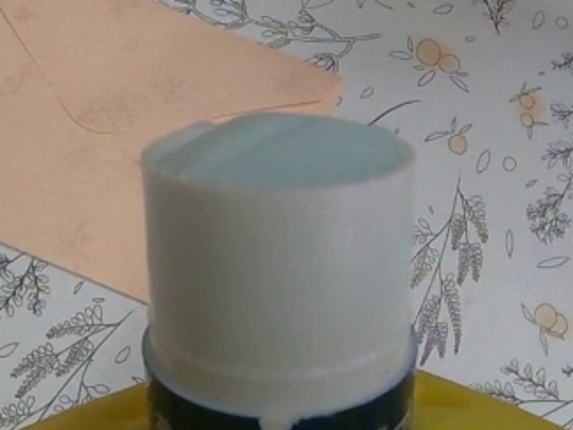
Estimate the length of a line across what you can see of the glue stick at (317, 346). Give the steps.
Physical size ≈ 2.4 cm
Edge pixels: (143, 346), (415, 346)
Apparent size = 415 − 143 = 272 px
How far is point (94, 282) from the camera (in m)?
0.233
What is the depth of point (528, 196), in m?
0.274
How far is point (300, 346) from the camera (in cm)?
5.3
